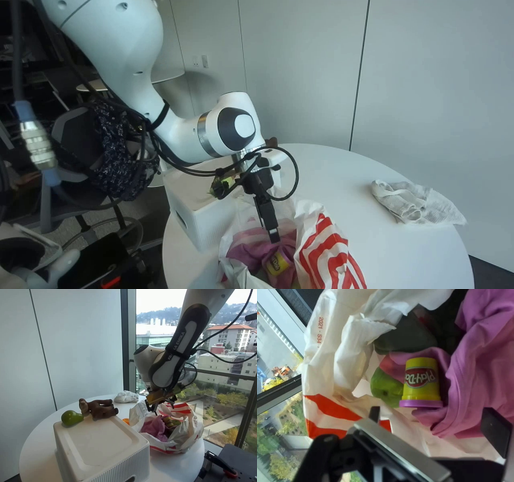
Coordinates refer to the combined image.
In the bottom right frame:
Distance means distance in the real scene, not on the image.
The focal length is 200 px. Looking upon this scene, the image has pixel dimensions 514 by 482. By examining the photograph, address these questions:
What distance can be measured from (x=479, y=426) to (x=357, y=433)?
7.42 inches

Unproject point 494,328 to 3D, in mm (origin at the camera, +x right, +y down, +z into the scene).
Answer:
(101, -53, 179)

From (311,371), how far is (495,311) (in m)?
0.216

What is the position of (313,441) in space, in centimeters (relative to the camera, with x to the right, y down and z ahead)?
(-3.6, 2.8, 10.2)

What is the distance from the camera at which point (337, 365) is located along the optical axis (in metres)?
0.243

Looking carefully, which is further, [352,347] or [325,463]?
[352,347]

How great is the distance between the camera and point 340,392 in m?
0.282

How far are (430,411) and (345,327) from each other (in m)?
0.137

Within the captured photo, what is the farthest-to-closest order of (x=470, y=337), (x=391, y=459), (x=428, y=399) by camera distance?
1. (x=428, y=399)
2. (x=470, y=337)
3. (x=391, y=459)

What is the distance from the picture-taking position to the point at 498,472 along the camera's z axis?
84 mm

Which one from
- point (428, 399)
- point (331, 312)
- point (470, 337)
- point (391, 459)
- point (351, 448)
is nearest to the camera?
point (391, 459)

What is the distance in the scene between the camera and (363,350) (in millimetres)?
248

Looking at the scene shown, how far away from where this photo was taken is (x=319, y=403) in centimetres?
27.4

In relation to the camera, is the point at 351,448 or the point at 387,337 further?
the point at 387,337

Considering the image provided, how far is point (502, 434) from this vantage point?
0.429 ft

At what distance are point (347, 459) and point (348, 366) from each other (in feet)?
0.525

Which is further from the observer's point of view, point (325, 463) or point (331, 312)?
point (331, 312)

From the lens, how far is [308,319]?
1379mm

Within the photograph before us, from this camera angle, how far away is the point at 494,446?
0.459 ft

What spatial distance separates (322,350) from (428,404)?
138mm

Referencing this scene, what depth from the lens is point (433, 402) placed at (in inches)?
8.95

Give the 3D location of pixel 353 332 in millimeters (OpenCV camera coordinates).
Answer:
(-34, -56, 212)

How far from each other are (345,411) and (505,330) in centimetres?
22.4
